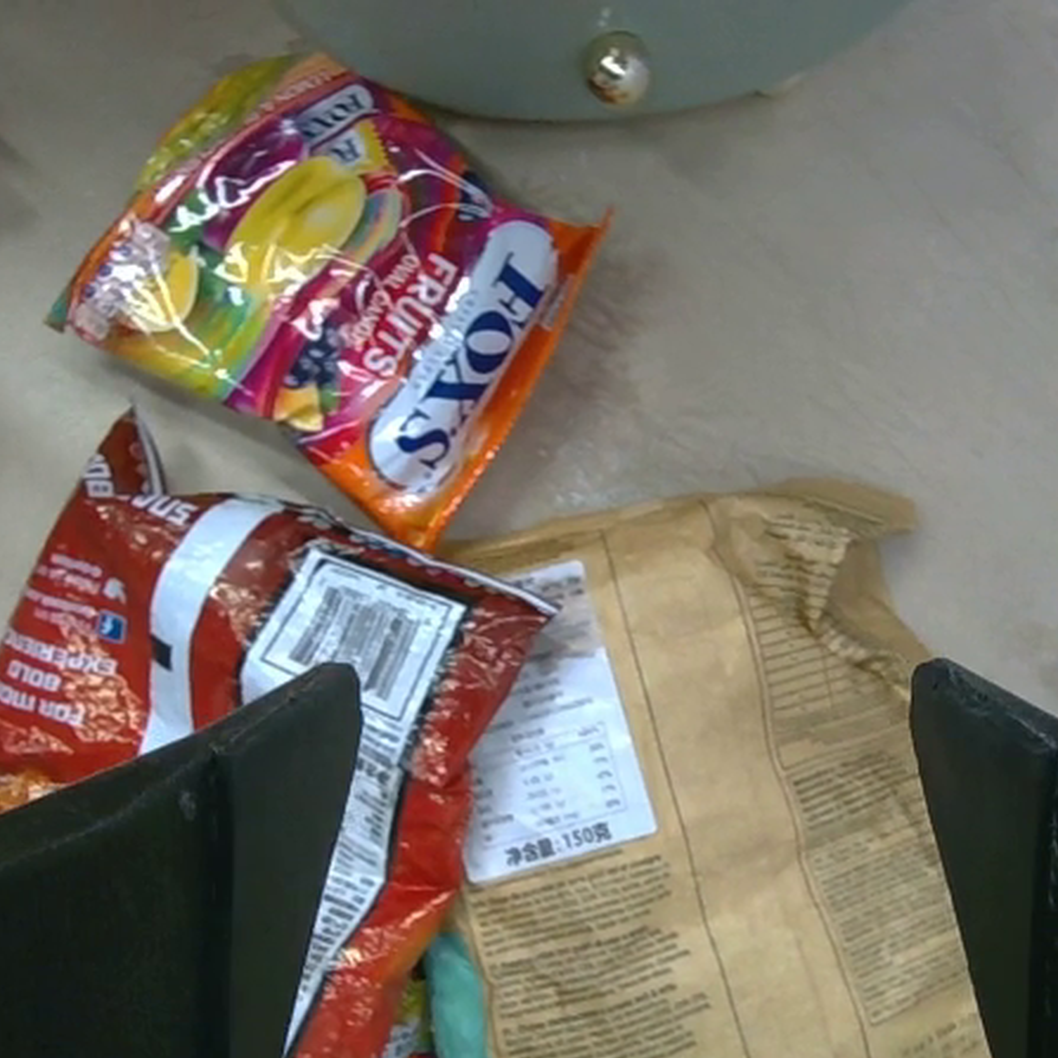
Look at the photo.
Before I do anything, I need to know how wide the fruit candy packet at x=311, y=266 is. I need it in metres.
The fruit candy packet at x=311, y=266: about 0.14 metres.
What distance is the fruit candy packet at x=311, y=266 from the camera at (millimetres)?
I'd say 299 millimetres.
